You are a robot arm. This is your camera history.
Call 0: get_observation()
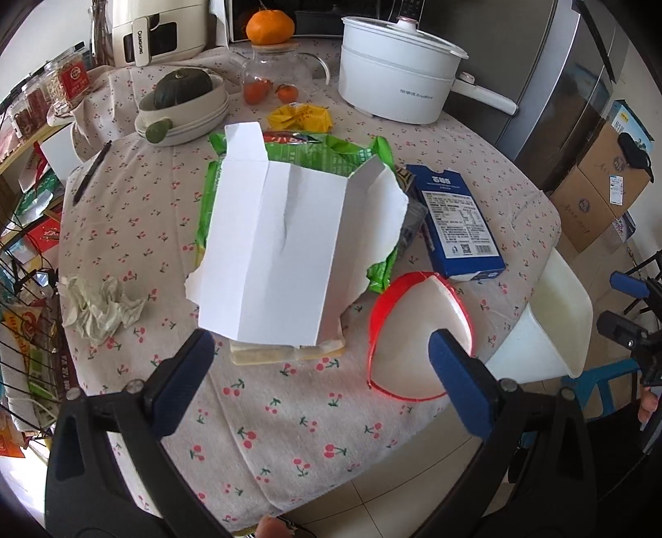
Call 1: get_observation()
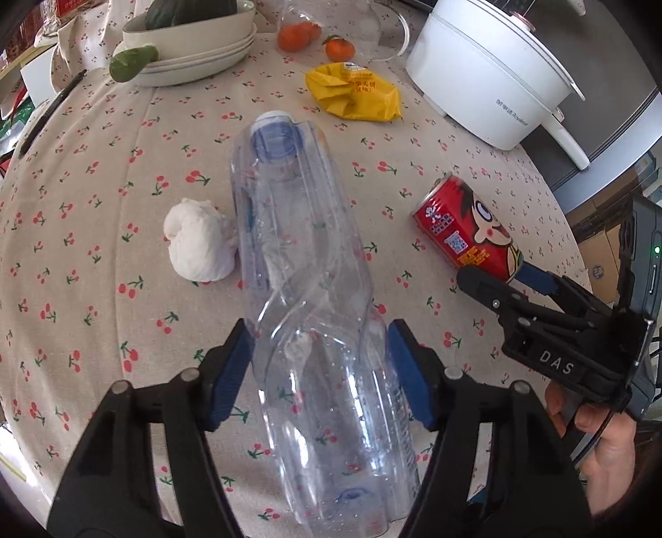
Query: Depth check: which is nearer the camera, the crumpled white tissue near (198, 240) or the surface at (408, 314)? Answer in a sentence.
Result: The crumpled white tissue near (198, 240) is closer to the camera.
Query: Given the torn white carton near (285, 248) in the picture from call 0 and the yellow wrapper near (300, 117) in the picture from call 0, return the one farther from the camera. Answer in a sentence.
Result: I think the yellow wrapper.
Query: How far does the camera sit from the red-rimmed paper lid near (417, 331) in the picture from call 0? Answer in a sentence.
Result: I'd say 8.5in.
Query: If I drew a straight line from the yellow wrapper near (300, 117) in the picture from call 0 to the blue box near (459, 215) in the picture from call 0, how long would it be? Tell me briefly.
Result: About 10.9in apart.
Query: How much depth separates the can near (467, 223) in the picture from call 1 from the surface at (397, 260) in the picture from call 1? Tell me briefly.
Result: Something like 1.1in.
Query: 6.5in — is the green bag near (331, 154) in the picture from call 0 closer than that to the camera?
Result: No
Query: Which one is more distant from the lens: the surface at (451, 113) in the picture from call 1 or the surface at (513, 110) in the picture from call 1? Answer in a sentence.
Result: The surface at (451, 113) in the picture from call 1 lies farther out.
